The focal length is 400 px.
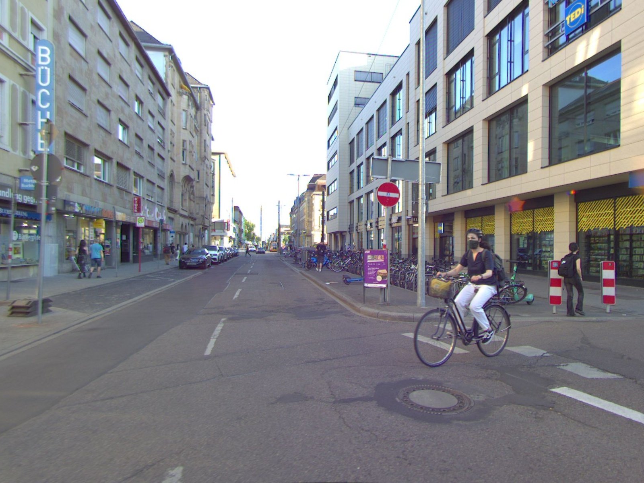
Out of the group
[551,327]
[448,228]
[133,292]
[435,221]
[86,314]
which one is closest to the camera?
[551,327]

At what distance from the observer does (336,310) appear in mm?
9476

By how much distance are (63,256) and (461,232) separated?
914 inches

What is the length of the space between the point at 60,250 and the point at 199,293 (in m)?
11.6

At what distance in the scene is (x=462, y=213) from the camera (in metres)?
26.2

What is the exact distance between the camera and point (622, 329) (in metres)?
7.46

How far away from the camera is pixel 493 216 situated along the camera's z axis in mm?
22395

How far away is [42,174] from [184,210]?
4274cm

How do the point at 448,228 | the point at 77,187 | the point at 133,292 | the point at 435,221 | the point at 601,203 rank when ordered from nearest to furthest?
the point at 133,292
the point at 601,203
the point at 77,187
the point at 448,228
the point at 435,221

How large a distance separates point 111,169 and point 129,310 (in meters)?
20.2

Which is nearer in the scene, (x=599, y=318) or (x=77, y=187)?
(x=599, y=318)

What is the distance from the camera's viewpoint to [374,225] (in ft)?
152

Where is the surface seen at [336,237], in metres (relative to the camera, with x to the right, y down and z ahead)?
(2.77, -0.75, 73.39)

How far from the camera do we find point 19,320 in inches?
326

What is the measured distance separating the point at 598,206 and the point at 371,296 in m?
11.3

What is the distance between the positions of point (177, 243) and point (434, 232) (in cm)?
2958

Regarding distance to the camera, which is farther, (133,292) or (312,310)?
(133,292)

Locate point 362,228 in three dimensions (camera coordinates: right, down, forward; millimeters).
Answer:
(5257, -1593, 51750)

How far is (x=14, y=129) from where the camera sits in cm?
1643

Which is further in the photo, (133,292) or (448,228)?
(448,228)

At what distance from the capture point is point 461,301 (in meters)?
5.26

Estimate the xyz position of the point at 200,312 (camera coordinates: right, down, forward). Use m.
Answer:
(-2.88, 1.61, 9.50)

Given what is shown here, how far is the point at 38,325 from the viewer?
26.3ft
